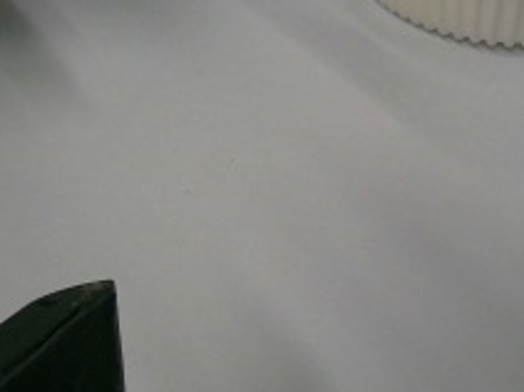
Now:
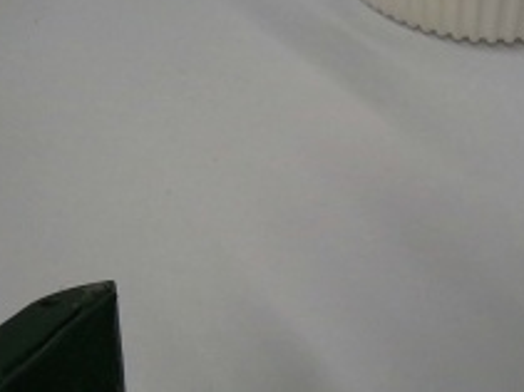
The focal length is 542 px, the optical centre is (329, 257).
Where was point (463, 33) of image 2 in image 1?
[479, 37]
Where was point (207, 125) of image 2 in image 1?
[224, 126]
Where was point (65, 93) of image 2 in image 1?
[82, 92]
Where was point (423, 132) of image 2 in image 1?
[441, 136]
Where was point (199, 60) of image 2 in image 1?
[216, 61]
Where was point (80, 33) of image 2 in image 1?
[96, 32]
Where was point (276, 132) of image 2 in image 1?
[294, 134]
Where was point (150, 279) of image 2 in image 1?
[169, 279]
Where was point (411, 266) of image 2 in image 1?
[430, 270]
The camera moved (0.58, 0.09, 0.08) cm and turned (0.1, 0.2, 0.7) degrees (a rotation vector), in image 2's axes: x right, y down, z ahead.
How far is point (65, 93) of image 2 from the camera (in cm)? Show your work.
In image 1: (82, 92)
Lens distortion: small
With the camera's turn undone = (82, 92) rotated by (-0.1, -0.2, -0.7) degrees = (78, 96)
Disparity in x = 78 - 65 = 13 px
Pixels from centre = 78 - 329 = -251 px
Depth = (focal length * move right - pixels from centre * move ahead) / disparity = (542 * 0.58 - (-251) * 0.08) / 13 = (314.36 - (-20.08)) / 13 = 334.44 / 13 = 25.7 cm
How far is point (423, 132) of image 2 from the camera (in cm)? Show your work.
In image 1: (441, 136)
Lens distortion: small
With the camera's turn undone = (441, 136) rotated by (-0.1, -0.2, -0.7) degrees = (438, 136)
Disparity in x = 438 - 423 = 15 px
Pixels from centre = 438 - 329 = 109 px
Depth = (focal length * move right - pixels from centre * move ahead) / disparity = (542 * 0.58 - 109 * 0.08) / 15 = (314.36 - 8.72) / 15 = 305.64 / 15 = 20.4 cm
